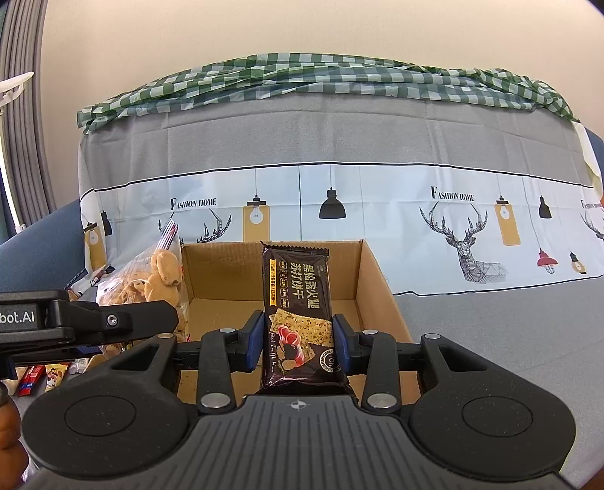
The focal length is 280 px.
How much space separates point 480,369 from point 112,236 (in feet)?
2.560

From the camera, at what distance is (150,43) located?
2.017 feet

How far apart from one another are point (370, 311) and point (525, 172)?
656 mm

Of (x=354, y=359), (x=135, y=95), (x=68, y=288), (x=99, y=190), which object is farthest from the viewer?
(x=99, y=190)

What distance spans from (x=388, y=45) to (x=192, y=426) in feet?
3.032

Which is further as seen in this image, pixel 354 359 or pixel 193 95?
pixel 193 95

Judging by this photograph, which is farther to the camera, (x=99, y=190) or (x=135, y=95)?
(x=99, y=190)

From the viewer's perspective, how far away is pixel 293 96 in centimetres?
57.3

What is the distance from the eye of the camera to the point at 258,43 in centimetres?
64.6

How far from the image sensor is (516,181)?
1.869 ft

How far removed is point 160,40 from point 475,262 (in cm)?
107.1

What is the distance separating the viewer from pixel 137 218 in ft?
2.046

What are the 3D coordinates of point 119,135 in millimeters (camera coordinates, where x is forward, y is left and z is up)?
(582, 467, 306)

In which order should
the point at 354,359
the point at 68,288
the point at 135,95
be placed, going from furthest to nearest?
the point at 135,95, the point at 68,288, the point at 354,359

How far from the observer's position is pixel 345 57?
652mm

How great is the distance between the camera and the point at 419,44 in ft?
2.055

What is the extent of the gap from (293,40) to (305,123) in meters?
0.330

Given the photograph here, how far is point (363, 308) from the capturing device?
382 mm

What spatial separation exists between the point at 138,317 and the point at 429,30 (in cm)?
99.5

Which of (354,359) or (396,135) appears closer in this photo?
(354,359)

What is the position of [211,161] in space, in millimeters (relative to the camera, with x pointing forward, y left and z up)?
(606, 201, 211)

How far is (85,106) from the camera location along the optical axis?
679 mm

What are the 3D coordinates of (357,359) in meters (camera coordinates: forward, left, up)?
(0.089, -0.020, -0.036)
